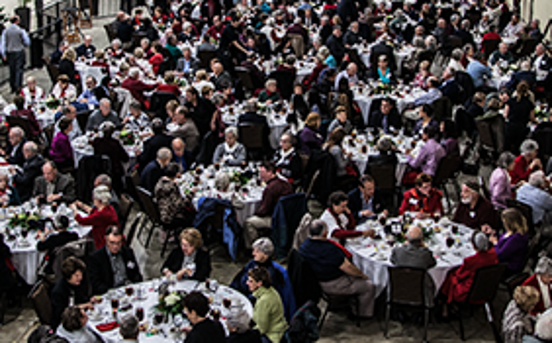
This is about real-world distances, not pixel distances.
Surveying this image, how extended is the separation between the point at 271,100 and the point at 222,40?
15.3 ft

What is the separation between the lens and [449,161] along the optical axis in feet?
41.9

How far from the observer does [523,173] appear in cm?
1194

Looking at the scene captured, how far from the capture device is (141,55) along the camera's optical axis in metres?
17.8

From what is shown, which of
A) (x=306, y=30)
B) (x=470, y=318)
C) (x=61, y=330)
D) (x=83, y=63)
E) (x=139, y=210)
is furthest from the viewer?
(x=306, y=30)

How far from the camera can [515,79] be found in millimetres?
16362

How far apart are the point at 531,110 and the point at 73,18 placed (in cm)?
1765

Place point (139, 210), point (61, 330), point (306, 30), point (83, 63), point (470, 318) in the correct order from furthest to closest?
point (306, 30)
point (83, 63)
point (139, 210)
point (470, 318)
point (61, 330)

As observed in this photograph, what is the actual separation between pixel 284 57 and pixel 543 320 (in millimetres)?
10563

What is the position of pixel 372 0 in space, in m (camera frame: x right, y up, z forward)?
(2.67, 4.72, 25.70)

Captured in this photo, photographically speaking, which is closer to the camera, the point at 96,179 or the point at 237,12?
the point at 96,179

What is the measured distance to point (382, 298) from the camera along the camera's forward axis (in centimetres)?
1043

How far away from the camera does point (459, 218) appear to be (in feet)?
35.8

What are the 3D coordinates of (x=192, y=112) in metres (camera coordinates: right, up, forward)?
(-1.27, 0.89, 14.03)

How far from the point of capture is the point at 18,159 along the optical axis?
12.5 meters

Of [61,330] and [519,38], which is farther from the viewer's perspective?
[519,38]

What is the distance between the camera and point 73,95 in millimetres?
15577

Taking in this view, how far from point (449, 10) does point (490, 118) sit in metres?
7.37

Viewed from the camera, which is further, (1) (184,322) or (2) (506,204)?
(2) (506,204)

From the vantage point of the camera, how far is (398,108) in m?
15.2

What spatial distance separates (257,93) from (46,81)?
21.6 feet

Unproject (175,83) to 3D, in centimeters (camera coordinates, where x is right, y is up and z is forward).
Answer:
(-171, 149, 1562)

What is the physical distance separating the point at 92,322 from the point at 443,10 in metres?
14.5
